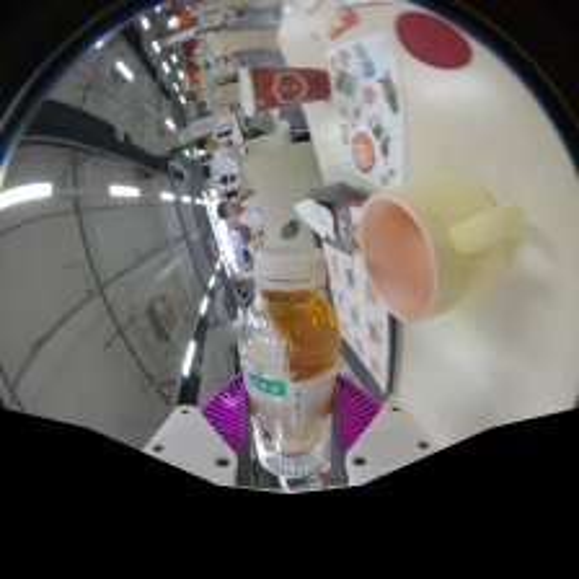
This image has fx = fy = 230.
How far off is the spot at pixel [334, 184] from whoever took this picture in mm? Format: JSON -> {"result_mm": 312}
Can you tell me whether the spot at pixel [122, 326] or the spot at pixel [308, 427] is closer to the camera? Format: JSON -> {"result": "spot at pixel [308, 427]"}
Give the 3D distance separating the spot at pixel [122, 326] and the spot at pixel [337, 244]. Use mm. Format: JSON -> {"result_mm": 4499}
